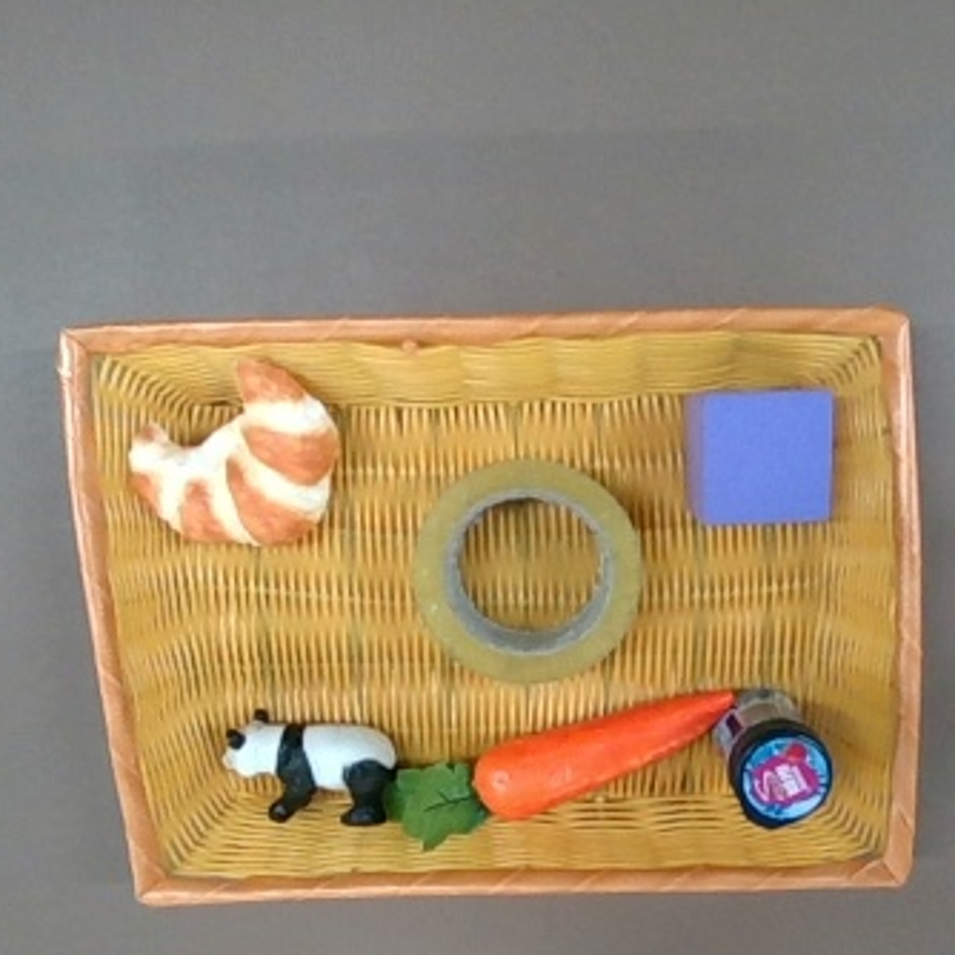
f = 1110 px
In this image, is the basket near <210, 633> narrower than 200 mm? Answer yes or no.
No

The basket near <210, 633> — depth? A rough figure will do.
595 mm from the camera.

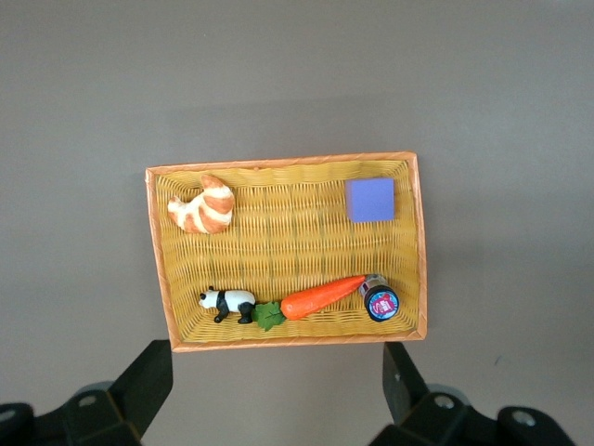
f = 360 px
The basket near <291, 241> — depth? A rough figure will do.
594 mm from the camera.

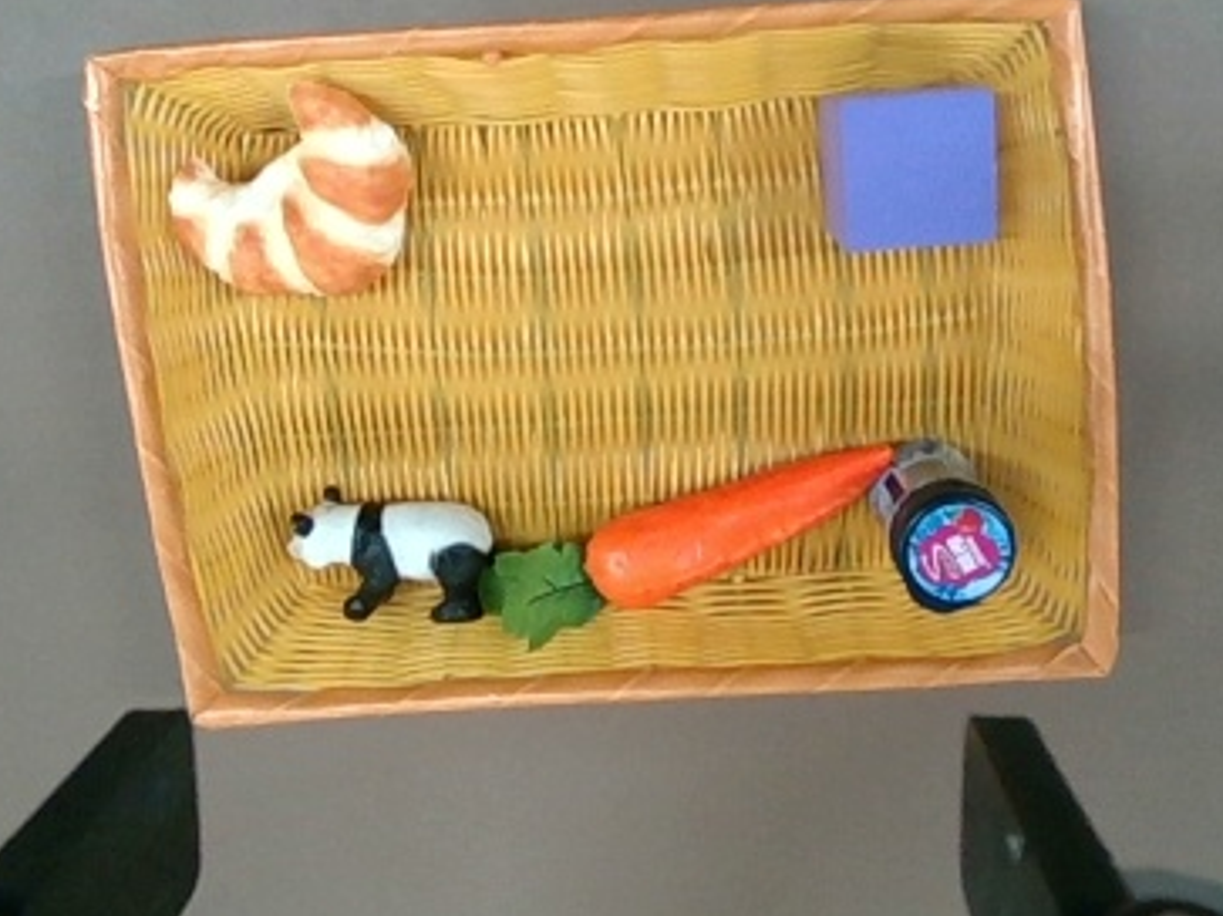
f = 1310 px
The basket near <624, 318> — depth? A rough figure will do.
590 mm from the camera.

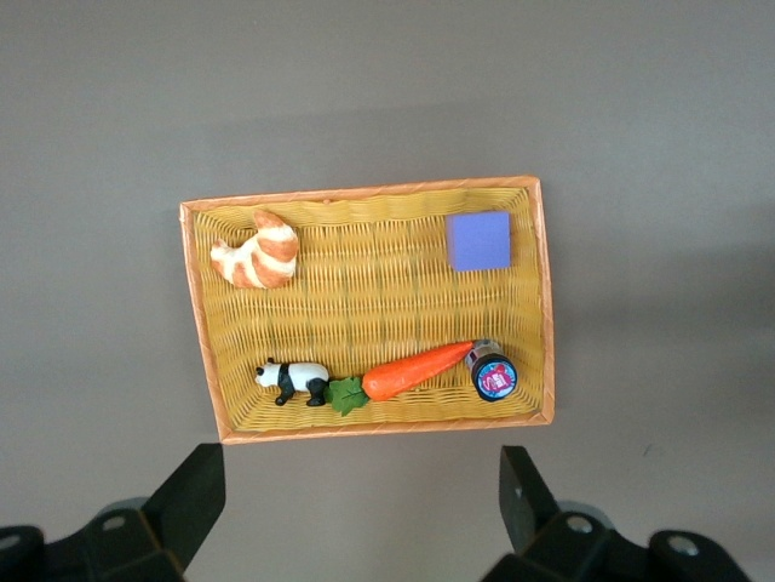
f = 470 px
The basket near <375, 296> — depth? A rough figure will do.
587 mm from the camera.

